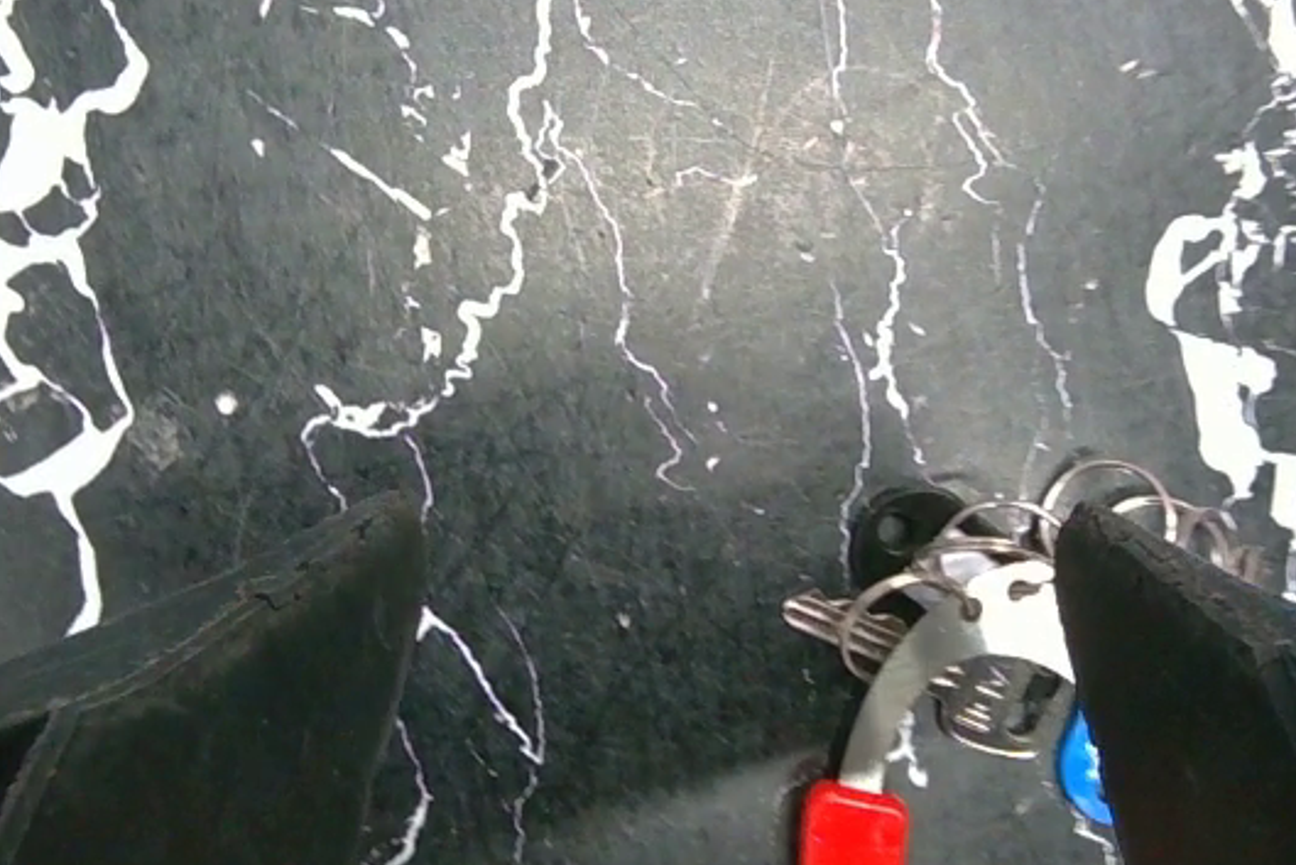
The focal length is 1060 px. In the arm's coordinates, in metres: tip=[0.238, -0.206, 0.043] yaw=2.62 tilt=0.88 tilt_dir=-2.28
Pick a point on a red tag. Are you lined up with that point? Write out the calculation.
Red tag: pixel (853, 822)
Going straight down, the gripper lands at: (704, 501)
Gap right in the picture: about 0.024 m
Gap up in the picture: about -0.053 m
Picture right, in the arm's axes = (cos(yaw), sin(yaw)) = (cos(2.62), sin(2.62)) = (-0.867, 0.498)
Picture up, in the arm's axes = (-sin(yaw), cos(yaw)) = (-0.498, -0.867)
Move = gap right * picture right + gap up * picture up = 0.024 * (-0.867, 0.498) + (-0.053) * (-0.498, -0.867) = (0.006, 0.058) m
Goal = tip + move = (0.238, -0.206) + (0.006, 0.058) = (0.244, -0.148) m
Distance to move = sqrt(0.006^2 + 0.058^2) = 0.058 m
Lined up (within 0.02 m)? 0.058 >= 0.02, so no
